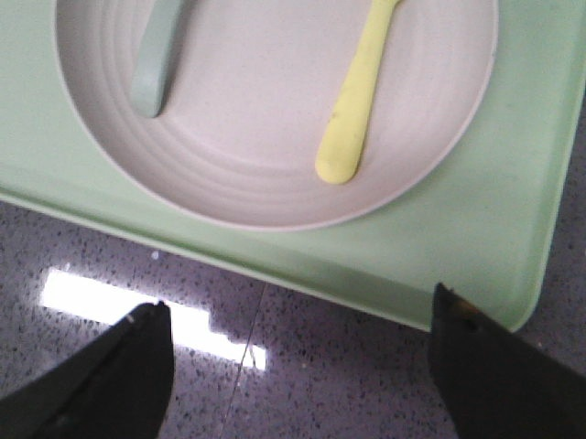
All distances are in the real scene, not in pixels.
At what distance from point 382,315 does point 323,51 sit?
0.15 metres

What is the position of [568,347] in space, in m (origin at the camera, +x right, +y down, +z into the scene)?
(0.145, 0.073, 0.237)

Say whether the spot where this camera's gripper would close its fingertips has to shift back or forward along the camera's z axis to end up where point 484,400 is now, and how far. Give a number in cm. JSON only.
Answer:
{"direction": "back", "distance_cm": 2.9}

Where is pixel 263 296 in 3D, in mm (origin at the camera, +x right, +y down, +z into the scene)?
(-14, 47, 240)

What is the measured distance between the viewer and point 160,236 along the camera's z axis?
239mm

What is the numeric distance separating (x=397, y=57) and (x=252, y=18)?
3.37 inches

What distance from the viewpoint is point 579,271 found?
24.2cm

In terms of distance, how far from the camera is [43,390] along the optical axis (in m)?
0.07

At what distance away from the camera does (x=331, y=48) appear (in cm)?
25.7

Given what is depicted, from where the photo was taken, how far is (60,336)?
0.24 metres

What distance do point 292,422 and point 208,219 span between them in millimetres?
112

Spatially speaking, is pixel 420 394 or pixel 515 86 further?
pixel 515 86

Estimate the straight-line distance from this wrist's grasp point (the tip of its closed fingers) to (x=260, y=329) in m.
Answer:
0.13

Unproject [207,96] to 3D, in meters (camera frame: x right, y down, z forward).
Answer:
(-0.046, -0.063, 0.253)

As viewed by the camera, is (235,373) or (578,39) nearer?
(235,373)

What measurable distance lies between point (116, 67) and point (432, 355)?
8.91 inches

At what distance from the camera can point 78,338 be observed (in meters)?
0.24

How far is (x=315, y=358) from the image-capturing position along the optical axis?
236 millimetres

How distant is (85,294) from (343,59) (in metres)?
0.19

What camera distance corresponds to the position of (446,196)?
246 mm

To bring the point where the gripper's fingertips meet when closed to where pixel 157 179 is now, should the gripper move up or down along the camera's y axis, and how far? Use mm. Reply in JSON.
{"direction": "up", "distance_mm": 47}

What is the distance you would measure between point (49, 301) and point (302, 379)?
0.14 metres

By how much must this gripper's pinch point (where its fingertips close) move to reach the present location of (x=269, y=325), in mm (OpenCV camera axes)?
(-14, 29, 122)

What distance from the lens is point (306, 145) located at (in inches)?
9.82
